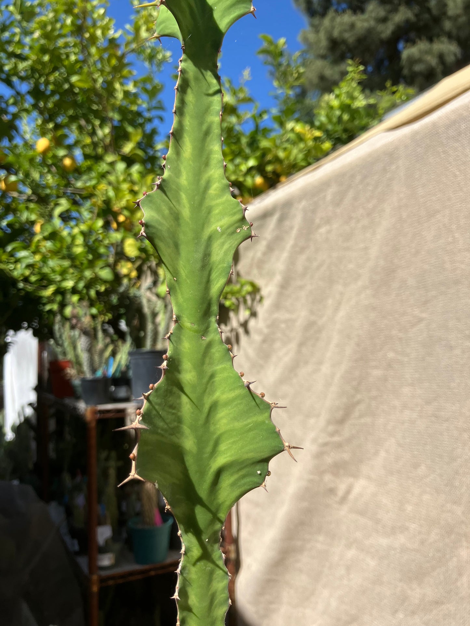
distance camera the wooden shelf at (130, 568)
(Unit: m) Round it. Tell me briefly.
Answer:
Maybe 2.2 m.
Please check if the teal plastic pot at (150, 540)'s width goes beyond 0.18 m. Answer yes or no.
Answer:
No
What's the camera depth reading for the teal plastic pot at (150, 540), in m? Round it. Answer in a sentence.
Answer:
It's 2.2 m away.
